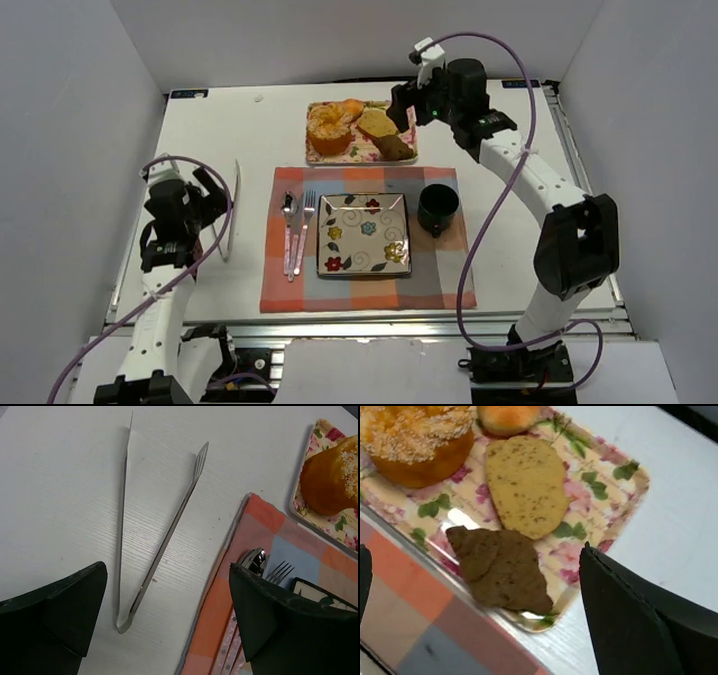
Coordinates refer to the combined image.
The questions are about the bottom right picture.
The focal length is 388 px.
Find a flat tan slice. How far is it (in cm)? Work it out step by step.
Position in the image: (526, 482)
Edge pixels: (517, 436), (538, 540)
Size in the image = sqrt((538 - 517)^2 + (540 - 436)^2) = 106 px
Real size: about 11.1 cm
Distance = focal length * real size / size in the image = 388 * 11.1 / 106 = 40.6 cm
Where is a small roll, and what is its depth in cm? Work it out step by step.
Position in the image: (508, 406)
Edge pixels: (477, 408), (539, 408)
Size in the image = 539 - 477 = 62 px
Real size: about 6.6 cm
Distance = focal length * real size / size in the image = 388 * 6.6 / 62 = 41.3 cm
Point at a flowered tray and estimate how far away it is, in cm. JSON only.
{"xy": [610, 482], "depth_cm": 41.5}
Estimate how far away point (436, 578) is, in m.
0.376
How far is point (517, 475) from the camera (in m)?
0.389
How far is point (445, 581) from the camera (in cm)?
37.5
